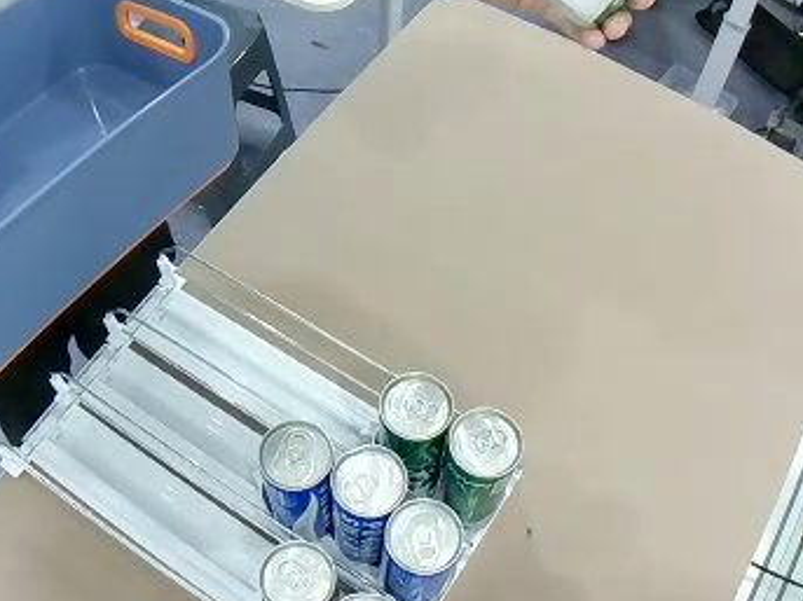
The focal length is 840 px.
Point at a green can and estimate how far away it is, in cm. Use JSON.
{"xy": [483, 454], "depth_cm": 56.5}
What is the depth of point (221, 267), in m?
0.80
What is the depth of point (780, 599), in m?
0.80
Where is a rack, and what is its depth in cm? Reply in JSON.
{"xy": [146, 443], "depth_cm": 71.2}
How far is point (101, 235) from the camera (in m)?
0.52
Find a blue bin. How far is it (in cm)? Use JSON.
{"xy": [92, 90], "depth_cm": 61.6}
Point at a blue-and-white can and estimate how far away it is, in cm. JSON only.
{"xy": [427, 534], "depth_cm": 54.2}
